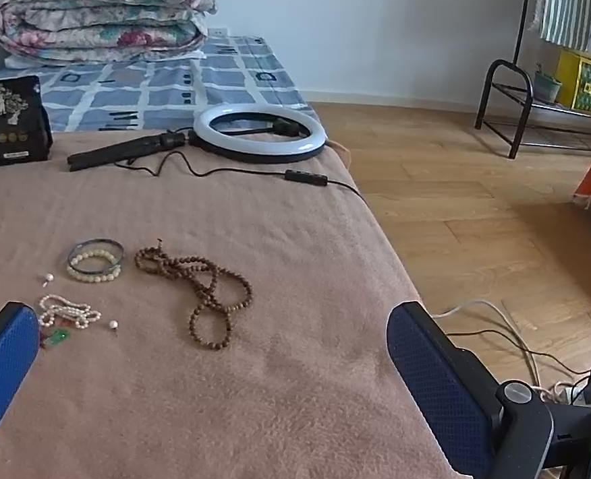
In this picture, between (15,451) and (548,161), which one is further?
(548,161)

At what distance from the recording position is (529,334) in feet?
2.81

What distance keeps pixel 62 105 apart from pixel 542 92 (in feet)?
6.33

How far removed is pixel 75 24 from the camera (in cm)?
103.5

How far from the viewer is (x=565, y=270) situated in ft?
3.49

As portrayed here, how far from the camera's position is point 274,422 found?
33.2cm

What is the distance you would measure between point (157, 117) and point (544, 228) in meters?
1.24

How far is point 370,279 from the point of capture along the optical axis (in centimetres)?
48.8

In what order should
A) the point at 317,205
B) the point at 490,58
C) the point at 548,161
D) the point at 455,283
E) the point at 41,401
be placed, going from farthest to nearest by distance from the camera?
the point at 490,58 → the point at 548,161 → the point at 455,283 → the point at 317,205 → the point at 41,401

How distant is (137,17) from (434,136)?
1292mm

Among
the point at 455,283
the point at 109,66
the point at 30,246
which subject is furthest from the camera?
the point at 109,66

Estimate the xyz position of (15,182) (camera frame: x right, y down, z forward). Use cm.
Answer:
(-43.8, -8.0, 54.2)

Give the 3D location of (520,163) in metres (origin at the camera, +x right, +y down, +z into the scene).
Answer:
(1.012, -0.293, 1.629)

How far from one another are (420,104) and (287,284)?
182.5cm

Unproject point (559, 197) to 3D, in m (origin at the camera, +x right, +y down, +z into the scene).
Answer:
(1.079, -0.126, 1.427)

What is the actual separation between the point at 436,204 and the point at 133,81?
977 mm

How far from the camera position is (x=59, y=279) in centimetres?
41.1

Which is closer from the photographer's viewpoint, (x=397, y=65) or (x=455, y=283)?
(x=455, y=283)

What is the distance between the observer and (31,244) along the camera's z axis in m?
0.45

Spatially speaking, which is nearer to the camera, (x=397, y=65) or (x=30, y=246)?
(x=30, y=246)

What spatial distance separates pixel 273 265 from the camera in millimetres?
486

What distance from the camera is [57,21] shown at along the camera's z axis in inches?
39.54

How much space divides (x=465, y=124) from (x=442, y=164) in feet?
1.86
